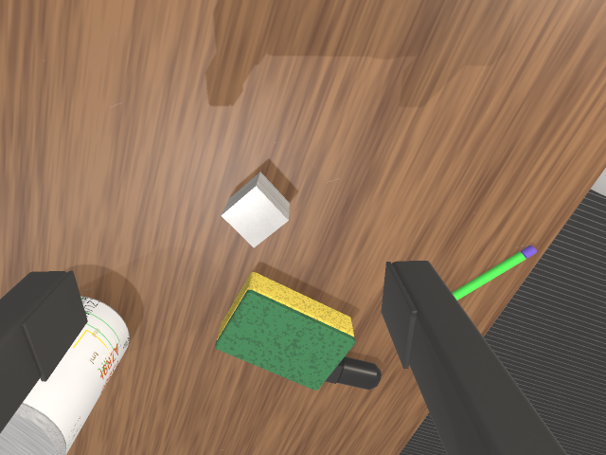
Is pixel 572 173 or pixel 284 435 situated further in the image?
pixel 284 435

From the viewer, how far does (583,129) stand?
0.872ft

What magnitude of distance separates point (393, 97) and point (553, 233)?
0.164 metres

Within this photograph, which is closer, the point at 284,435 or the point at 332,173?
the point at 332,173

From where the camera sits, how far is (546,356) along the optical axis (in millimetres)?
1348

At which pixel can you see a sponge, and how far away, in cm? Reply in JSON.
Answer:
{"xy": [285, 332], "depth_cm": 29.6}

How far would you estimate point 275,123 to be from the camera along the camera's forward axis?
0.261 metres

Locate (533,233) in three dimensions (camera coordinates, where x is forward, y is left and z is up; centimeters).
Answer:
(29.8, -17.4, -0.4)

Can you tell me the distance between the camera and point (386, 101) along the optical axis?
0.256 metres

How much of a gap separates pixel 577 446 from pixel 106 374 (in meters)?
1.900

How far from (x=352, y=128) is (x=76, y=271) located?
24.6cm

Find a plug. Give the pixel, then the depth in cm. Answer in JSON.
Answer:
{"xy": [356, 373], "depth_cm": 33.4}

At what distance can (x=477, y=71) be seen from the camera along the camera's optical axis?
0.818ft

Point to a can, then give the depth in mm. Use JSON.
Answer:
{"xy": [67, 389], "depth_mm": 250}

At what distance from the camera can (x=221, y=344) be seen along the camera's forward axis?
0.301 meters

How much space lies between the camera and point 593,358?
1.353 metres

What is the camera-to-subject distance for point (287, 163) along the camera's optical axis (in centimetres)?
27.3

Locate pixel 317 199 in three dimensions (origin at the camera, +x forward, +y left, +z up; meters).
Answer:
(0.285, -0.010, 0.021)

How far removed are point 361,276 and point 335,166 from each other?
9.4cm

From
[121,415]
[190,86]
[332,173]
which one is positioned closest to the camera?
[190,86]

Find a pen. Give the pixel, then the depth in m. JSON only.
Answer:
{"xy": [494, 272], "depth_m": 0.305}

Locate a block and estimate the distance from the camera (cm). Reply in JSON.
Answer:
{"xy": [257, 209], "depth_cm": 25.3}
